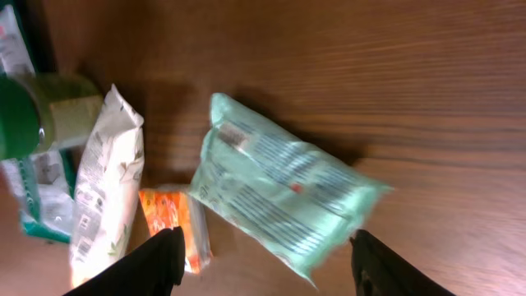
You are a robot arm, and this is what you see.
**From the camera's view, is it untrue that the orange plastic packet located at column 173, row 210 is not to the left of the teal packet located at column 276, row 186?**
yes

**In image pixel coordinates, with x growing rightward, does the orange plastic packet located at column 173, row 210 have a smaller x value than the teal packet located at column 276, row 186?**
yes

